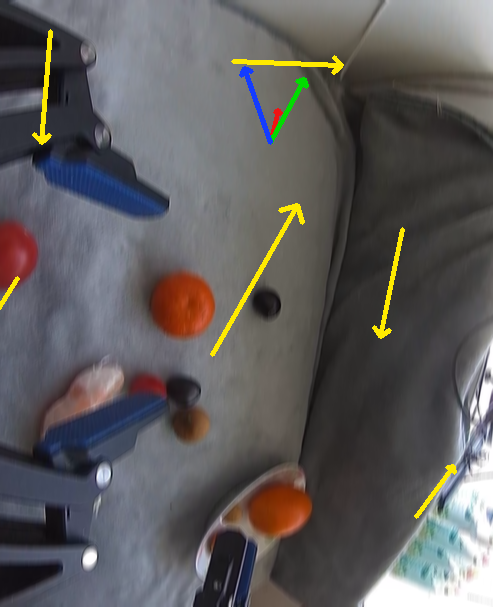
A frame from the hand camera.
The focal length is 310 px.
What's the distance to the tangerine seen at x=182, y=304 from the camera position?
0.180 m

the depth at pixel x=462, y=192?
0.230 m

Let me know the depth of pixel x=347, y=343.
0.325 m

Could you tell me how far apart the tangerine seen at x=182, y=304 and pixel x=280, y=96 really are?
0.205 m

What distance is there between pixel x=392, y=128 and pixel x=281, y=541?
0.624 m

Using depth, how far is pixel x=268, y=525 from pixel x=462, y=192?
0.401 m

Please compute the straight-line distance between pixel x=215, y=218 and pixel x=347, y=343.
0.202 m

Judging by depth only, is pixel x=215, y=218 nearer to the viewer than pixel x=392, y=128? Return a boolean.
true

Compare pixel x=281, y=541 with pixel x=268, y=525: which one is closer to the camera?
pixel x=268, y=525

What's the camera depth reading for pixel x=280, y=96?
0.231 m

